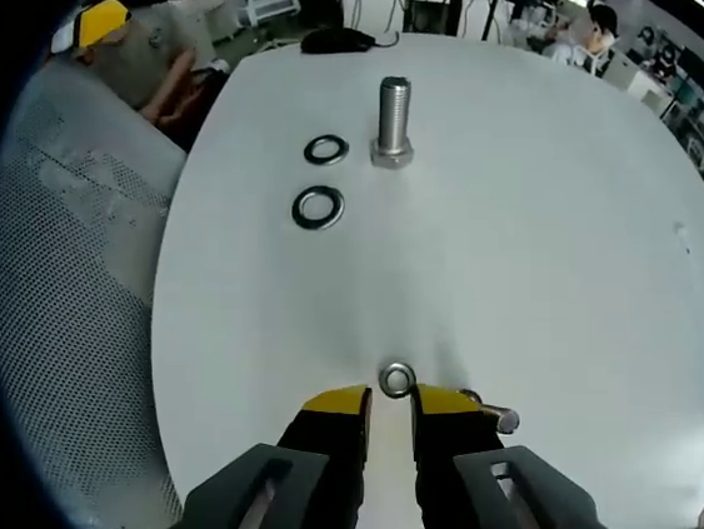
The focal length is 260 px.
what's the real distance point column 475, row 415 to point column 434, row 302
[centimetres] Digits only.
7.7
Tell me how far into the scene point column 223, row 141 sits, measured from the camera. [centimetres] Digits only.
22.2
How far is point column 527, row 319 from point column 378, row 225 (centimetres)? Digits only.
11.0
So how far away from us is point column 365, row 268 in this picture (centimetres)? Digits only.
15.3
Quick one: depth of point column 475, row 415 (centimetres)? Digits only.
7.1
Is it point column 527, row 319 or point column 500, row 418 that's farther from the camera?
point column 527, row 319
